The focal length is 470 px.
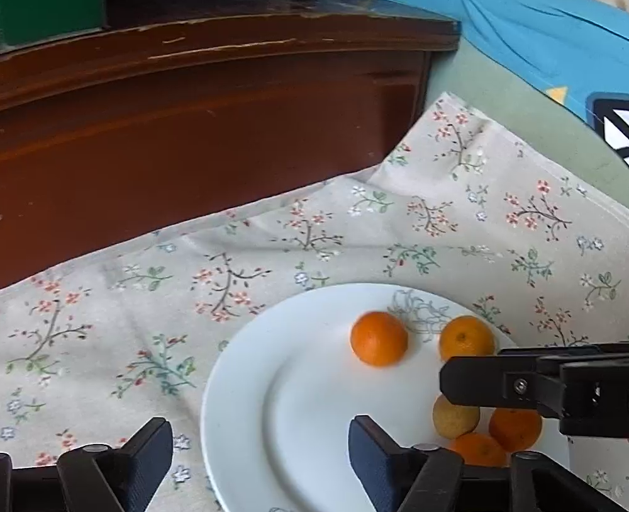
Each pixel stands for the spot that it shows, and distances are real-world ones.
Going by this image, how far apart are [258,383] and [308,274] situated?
0.100 m

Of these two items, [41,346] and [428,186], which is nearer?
[41,346]

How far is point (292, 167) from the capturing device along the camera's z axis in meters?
0.379

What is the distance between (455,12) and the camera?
1.255 ft

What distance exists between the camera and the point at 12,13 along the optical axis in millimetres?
181

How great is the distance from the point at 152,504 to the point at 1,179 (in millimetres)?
204

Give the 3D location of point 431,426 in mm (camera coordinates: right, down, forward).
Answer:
(66, 91, 240)

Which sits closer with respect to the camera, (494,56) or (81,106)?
(81,106)

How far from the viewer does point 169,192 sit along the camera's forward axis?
31.9 centimetres

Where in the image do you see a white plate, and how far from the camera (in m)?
(261,382), 0.243 m

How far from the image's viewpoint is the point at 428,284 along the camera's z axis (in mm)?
339

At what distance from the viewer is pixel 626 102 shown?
281mm

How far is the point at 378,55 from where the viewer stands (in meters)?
0.361

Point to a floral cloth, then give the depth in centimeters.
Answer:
(41, 344), 25.2 centimeters

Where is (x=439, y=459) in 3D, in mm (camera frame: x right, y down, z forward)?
(29, 44, 95)

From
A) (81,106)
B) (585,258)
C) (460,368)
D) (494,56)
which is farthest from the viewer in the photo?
(494,56)

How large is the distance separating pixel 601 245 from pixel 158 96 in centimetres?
33.9

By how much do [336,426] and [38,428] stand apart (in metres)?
0.162

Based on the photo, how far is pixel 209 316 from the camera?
0.946 ft

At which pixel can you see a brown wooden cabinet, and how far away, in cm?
(134, 130), 27.4 cm

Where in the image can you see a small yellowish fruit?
(455, 414)
